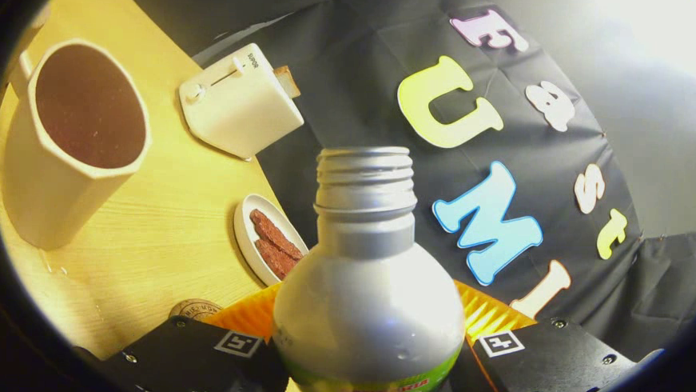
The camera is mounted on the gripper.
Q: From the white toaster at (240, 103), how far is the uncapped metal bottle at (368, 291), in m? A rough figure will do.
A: Straight line: 0.35 m.
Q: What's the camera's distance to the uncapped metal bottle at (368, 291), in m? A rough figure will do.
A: Depth: 0.07 m.
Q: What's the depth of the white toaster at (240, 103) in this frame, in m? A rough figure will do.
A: Approximately 0.33 m.
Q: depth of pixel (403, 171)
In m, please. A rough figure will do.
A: It's 0.08 m away.
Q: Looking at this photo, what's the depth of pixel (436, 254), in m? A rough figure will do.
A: It's roughly 0.66 m from the lens.
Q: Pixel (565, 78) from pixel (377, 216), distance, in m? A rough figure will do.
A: Approximately 1.33 m.
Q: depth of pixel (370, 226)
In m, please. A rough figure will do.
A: Around 0.07 m.
